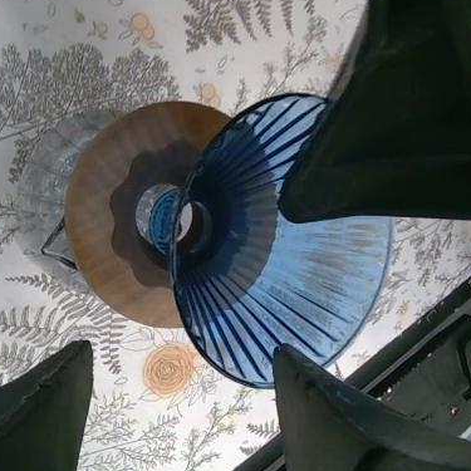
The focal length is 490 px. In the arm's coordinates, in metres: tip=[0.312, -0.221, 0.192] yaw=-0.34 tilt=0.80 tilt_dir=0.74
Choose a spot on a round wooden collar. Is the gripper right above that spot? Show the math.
Round wooden collar: at (152, 147)
Where the gripper would land: (111, 304)
Error right in the image ≈ 0.018 m
Error up in the image ≈ 0.066 m
Image right, in the arm's axes = (cos(yaw), sin(yaw)) = (cos(-0.34), sin(-0.34)) = (0.943, -0.333)
Image up, in the arm's axes = (-sin(yaw), cos(yaw)) = (0.333, 0.943)
Move = error right × image right + error up × image up = 0.018 × (0.943, -0.333) + 0.066 × (0.333, 0.943) = (0.039, 0.056) m
Target = tip + move = (0.312, -0.221) + (0.039, 0.056) = (0.351, -0.165) m
Length of the move = √(0.039² + 0.056²) = 0.068 m
Lined up (within 0.02 m)? 0.068 ≥ 0.02, so no
